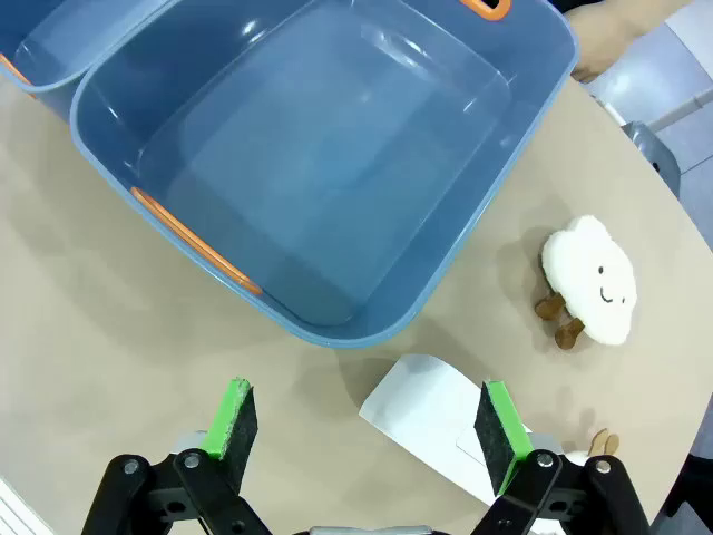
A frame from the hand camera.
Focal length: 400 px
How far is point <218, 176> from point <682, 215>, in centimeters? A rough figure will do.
Approx. 44 cm
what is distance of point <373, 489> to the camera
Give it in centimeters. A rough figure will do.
Approx. 24 cm
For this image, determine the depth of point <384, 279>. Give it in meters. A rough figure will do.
Approx. 0.25 m
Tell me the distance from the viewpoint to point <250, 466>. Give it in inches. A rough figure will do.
Approx. 9 in
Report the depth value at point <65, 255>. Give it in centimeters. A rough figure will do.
Approx. 23 cm
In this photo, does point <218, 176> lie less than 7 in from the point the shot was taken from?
No
